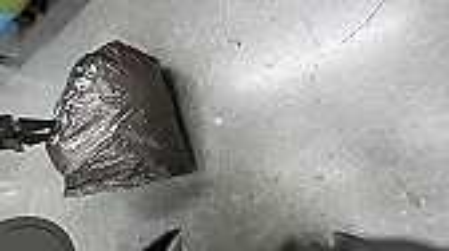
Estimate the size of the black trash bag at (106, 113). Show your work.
Real size ≈ 27.6 cm
Edges: (87, 56), (130, 185)
Size in the image = sqrt((130 - 87)^2 + (185 - 56)^2) = 136 px
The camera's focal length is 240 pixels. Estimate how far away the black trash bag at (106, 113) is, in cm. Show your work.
Depth = focal length * real size / size in the image = 240 * 27.6 / 136 = 48.7 cm
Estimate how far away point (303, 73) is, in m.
0.446
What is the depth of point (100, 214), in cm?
77.6
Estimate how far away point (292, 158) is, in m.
0.448
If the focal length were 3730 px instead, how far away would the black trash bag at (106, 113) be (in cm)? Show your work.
Depth = focal length * real size / size in the image = 3730 * 27.6 / 136 = 757.0 cm
